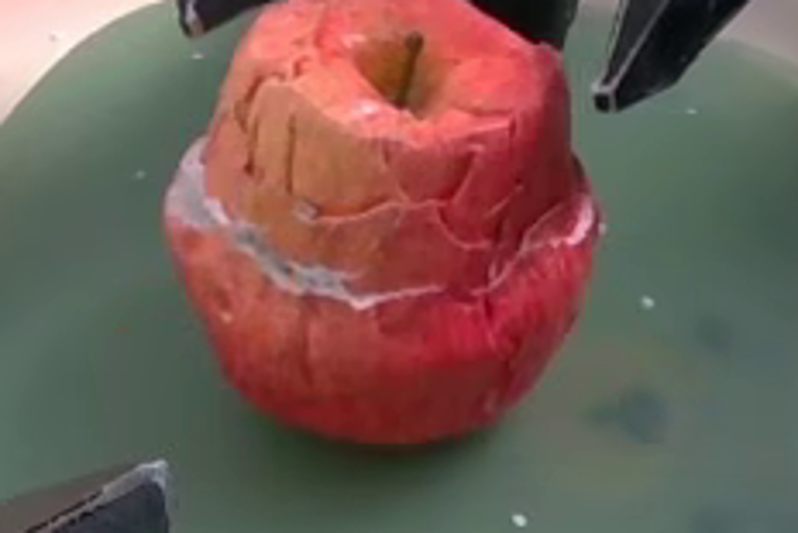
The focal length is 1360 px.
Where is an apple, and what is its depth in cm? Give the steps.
Location: (390, 214)
Edges: (289, 425), (489, 14)
Size in pixels = √((489 − 289)² + (425 − 14)²) = 457 px
Real size ≈ 7.5 cm
Depth = focal length × real size / size in pixels = 1360 × 7.5 / 457 = 22.3 cm
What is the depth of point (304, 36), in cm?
21.6
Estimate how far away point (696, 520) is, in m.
0.239
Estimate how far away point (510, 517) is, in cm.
23.8
